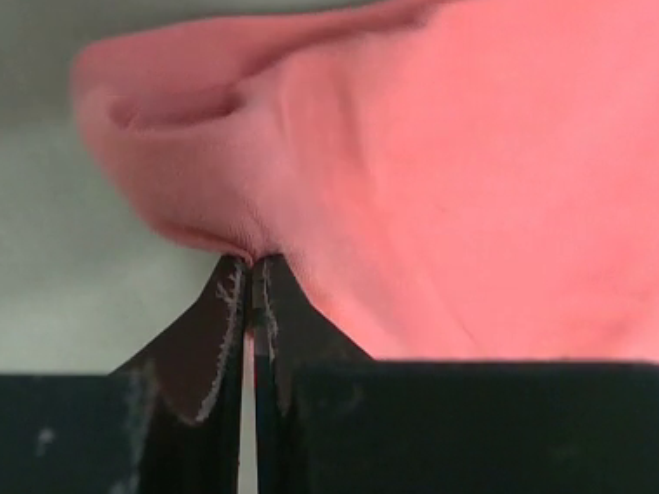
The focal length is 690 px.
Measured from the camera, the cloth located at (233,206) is 174 mm away.
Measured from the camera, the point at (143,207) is 178 mm away.
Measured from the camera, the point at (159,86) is 166 mm away.
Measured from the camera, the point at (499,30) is 203 mm away.
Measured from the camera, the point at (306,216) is 188 mm away.
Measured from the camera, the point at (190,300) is 203 mm away.
